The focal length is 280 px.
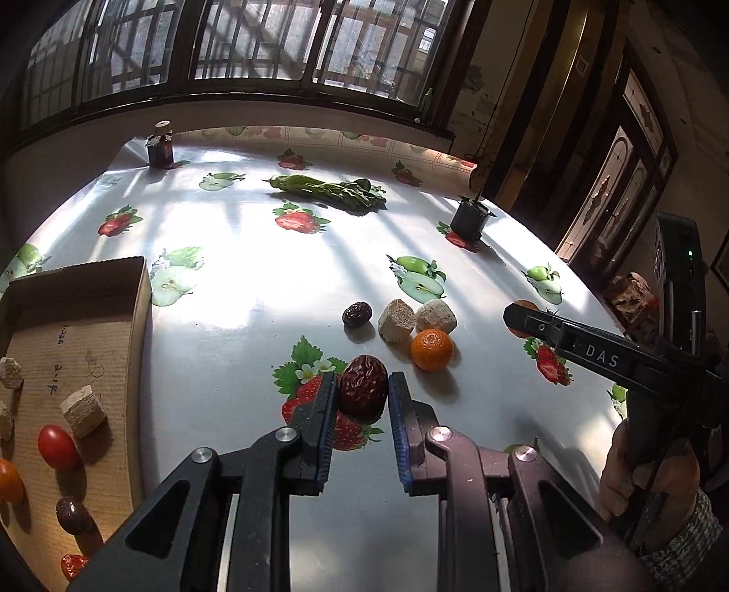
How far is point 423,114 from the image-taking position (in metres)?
1.145

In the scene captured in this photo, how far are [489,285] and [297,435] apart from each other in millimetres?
353

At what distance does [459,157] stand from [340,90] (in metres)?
0.721

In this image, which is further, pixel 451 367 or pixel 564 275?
pixel 564 275

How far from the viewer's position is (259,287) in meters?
0.248

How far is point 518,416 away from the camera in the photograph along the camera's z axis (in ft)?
0.699

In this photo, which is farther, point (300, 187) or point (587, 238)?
point (587, 238)

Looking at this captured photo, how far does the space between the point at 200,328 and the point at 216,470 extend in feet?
0.546

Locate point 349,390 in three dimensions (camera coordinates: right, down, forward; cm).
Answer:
(-0.6, 3.5, 11.4)

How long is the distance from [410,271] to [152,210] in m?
0.368

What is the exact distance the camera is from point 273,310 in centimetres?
23.3

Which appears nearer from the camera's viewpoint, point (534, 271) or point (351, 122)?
point (534, 271)

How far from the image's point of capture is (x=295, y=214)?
1.194 feet

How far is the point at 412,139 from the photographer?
1177mm

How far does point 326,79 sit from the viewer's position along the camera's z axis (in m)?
0.969

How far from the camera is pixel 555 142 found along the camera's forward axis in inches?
37.18

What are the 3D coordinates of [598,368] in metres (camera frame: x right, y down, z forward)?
(0.132, 0.034, 0.112)
